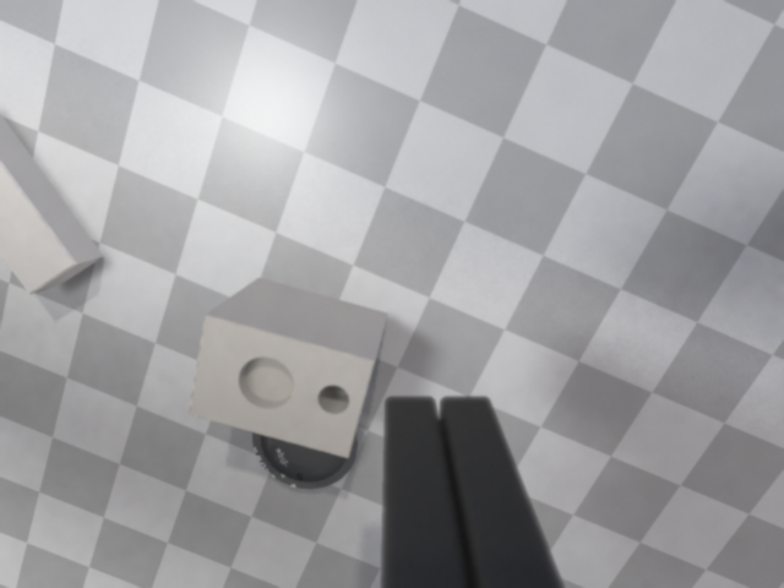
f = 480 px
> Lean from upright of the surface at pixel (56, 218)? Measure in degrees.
0
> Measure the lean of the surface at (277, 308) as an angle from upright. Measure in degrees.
0
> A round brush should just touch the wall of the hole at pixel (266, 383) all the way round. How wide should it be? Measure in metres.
0.021
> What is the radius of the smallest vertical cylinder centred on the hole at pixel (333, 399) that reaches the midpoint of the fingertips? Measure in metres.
0.043
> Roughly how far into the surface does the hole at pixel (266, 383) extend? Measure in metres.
0.006
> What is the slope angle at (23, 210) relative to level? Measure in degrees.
1
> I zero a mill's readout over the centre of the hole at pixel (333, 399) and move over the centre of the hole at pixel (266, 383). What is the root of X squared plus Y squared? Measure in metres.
0.025
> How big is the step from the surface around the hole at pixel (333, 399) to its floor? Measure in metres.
0.015
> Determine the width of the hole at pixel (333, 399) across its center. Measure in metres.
0.012
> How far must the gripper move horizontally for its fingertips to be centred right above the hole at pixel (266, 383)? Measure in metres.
0.063
